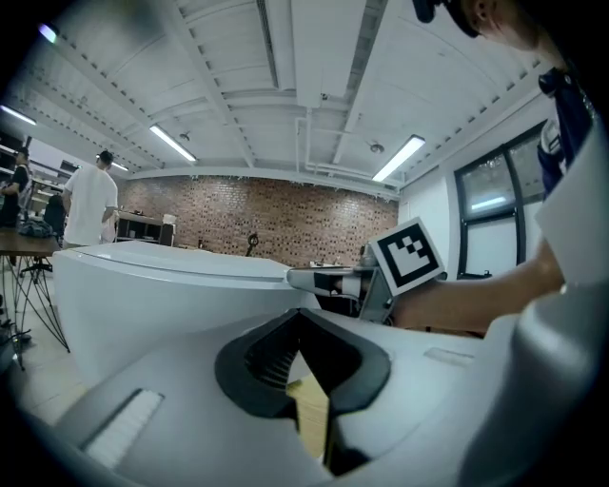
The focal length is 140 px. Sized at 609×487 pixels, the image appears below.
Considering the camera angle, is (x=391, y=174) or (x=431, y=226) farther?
(x=391, y=174)

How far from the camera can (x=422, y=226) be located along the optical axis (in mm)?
119

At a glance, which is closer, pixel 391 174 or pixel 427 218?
pixel 427 218

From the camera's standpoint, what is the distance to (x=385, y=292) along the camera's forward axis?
0.128 metres

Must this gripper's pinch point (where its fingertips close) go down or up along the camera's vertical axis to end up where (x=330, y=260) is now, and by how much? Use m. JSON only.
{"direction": "down", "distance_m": 0.322}

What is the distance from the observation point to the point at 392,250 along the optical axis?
0.424ft

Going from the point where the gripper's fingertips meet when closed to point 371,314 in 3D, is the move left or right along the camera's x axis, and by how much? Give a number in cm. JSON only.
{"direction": "right", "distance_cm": 6.3}

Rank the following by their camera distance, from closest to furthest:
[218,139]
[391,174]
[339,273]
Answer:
[339,273]
[218,139]
[391,174]

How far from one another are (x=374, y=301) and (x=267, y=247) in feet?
9.632

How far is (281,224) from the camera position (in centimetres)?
298.2

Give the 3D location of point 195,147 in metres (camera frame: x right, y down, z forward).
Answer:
(-2.501, -2.199, 2.512)

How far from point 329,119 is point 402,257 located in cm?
246.8

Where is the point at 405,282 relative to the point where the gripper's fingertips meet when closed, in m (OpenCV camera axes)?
(0.088, -0.016, 0.006)

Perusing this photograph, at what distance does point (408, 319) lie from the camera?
0.118 metres

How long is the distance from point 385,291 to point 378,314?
0.025 metres

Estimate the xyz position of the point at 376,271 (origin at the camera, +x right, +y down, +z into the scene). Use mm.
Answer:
(74, 30, 135)

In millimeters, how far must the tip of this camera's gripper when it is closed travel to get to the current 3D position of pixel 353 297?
78

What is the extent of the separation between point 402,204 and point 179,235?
17.770 ft

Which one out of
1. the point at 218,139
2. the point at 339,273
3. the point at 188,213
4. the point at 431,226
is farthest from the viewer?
the point at 188,213

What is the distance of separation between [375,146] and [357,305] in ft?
7.485

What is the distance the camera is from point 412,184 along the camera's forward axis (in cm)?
254.7

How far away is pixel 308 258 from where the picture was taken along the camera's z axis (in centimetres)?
295.3

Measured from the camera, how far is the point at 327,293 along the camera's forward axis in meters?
0.172

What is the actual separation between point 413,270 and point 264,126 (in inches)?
113.27

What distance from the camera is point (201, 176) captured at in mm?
3027

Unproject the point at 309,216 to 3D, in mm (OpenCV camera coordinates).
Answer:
(136, -549, 2999)

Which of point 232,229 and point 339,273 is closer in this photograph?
point 339,273
